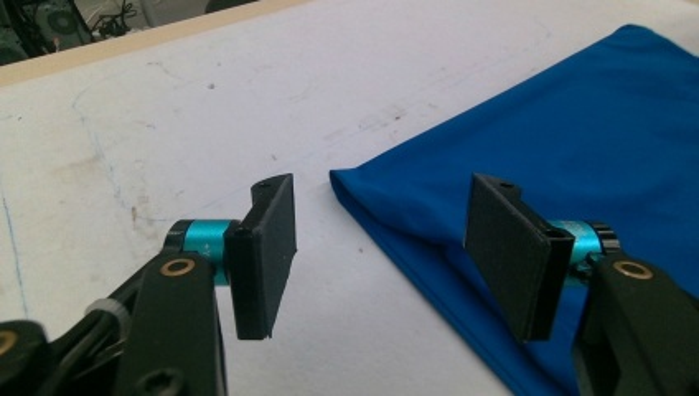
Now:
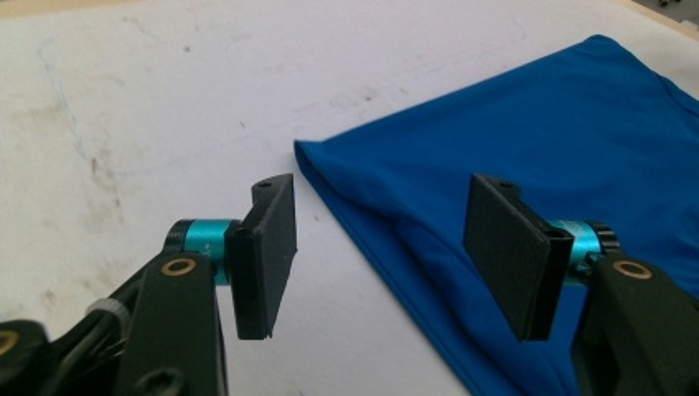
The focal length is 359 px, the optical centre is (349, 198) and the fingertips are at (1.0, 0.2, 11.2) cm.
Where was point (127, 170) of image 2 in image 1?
[166, 216]
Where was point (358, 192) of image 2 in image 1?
[401, 219]
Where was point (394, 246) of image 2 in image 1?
[446, 274]
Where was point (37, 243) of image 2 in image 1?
[86, 298]
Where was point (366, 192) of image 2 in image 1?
[410, 218]
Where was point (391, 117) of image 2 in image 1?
[424, 135]
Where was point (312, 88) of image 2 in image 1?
[339, 112]
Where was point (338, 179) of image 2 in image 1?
[379, 206]
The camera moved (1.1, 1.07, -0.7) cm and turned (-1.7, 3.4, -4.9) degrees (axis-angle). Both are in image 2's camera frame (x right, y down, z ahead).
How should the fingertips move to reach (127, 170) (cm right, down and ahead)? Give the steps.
Match in image 1: (166, 216)
Lens distortion: small
Without the rotation = (166, 216) rotated by (1.7, -3.4, 4.9) degrees = (138, 189)
Disparity in y = 189 - 170 = 19 px
Pixels from centre = 189 - 198 = -9 px
Depth = (focal length * move down - pixels from centre * move ahead) / disparity = (359 * 1.07 - (-9) * (-0.7)) / 19 = (384.13 - 6.3) / 19 = 377.83 / 19 = 19.9 cm
Right of the camera = (x - centre x) * depth / focal length = (127 - 349) * 19.9 / 359 = -12.3 cm
Down from the camera = (y - centre y) * depth / focal length = (170 - 198) * 19.9 / 359 = -1.6 cm
From the fingertips = (right, down, depth) - fingertips = (-12.3, -1.6, 19.9) - (1.0, 0.2, 11.2) = (-13.3, -1.8, 8.7) cm
Between the fingers? no
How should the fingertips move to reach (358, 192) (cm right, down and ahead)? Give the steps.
Match in image 1: (401, 219)
Lens distortion: small
Without the rotation = (401, 219) rotated by (1.7, -3.4, 4.9) degrees = (378, 212)
Disparity in x = 378 - 358 = 20 px
Pixels from centre = 378 - 349 = 29 px
Depth = (focal length * move right - pixels from centre * move ahead) / disparity = (359 * 1.1 - 29 * (-0.7)) / 20 = (394.9 - (-20.3)) / 20 = 415.2 / 20 = 20.8 cm
Right of the camera = (x - centre x) * depth / focal length = (358 - 349) * 20.8 / 359 = 0.5 cm
Down from the camera = (y - centre y) * depth / focal length = (192 - 198) * 20.8 / 359 = -0.3 cm
From the fingertips = (right, down, depth) - fingertips = (0.5, -0.3, 20.8) - (1.0, 0.2, 11.2) = (-0.5, -0.5, 9.6) cm
Between the fingers? no
